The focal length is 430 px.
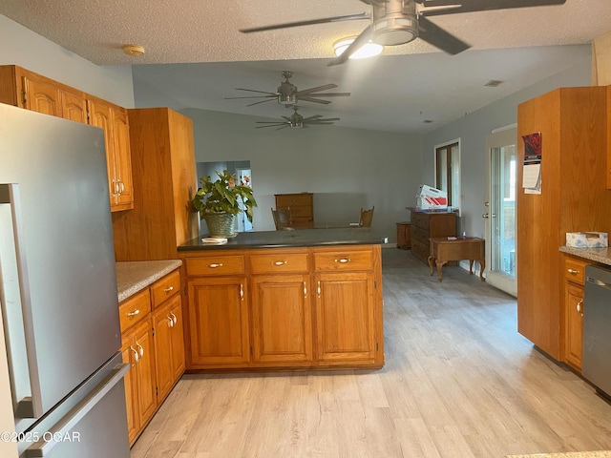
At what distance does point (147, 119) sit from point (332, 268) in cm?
163

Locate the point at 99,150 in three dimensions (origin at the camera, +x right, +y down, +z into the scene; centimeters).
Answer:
(-82, -31, 170)

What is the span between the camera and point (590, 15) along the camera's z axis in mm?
2543

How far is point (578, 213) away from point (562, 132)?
1.82 ft

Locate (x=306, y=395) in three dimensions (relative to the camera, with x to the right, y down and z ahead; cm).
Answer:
(1, 108, 278)

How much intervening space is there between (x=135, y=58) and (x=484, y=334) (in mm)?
3558

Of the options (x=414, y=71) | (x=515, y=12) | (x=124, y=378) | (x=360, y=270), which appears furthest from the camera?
(x=414, y=71)

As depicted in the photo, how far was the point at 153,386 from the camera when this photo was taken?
2.46 metres

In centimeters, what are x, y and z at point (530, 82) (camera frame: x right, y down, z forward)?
(235, -153, 448)

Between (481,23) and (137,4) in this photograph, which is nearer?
(137,4)

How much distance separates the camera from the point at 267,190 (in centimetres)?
906

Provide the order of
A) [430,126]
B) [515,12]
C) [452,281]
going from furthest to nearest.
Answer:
[430,126] → [452,281] → [515,12]

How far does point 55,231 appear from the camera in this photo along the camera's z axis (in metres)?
1.38

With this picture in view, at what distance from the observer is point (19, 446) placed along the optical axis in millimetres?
1217

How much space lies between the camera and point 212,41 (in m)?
2.78

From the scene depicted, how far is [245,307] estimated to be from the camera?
3.03 meters

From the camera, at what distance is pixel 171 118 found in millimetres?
2984

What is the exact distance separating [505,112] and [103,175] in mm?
4825

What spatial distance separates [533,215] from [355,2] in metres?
2.05

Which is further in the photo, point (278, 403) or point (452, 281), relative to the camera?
point (452, 281)

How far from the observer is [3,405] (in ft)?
3.70

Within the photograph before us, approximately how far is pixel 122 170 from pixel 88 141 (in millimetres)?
1253

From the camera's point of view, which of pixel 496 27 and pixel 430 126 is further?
pixel 430 126
